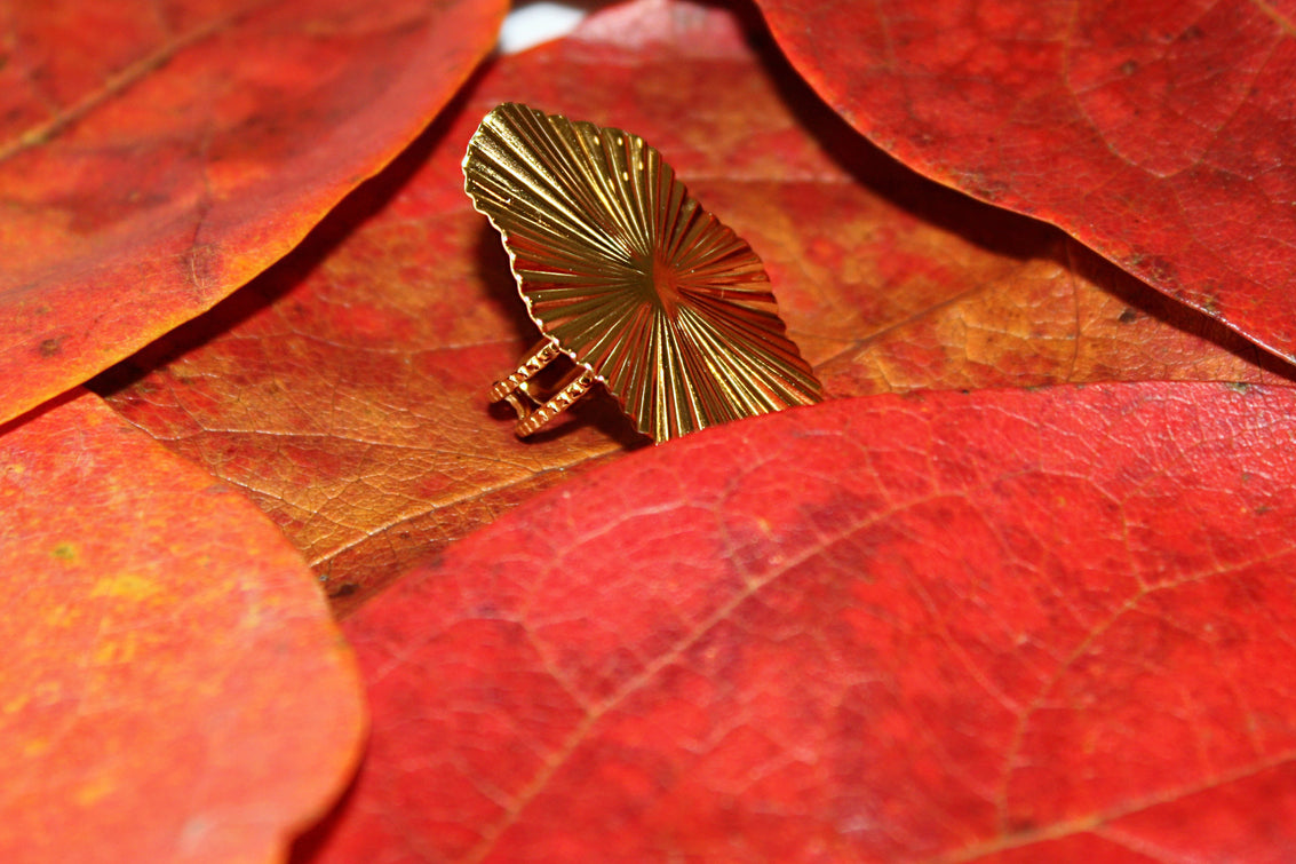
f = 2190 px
Prompt: Judging from the image, how far is the gold ring at pixel column 628, row 282 from the orange leaf at pixel column 454, row 317, in cm?
Response: It comes to 1.1 centimetres.

Prompt: Judging from the image, how far is point column 960, row 583 from point column 972, row 84, in cm?
Response: It comes to 3.5 centimetres.

Prompt: Judging from the image, how far is point column 66, row 155 from point column 861, row 459, in cm?
Response: It comes to 6.4 centimetres.

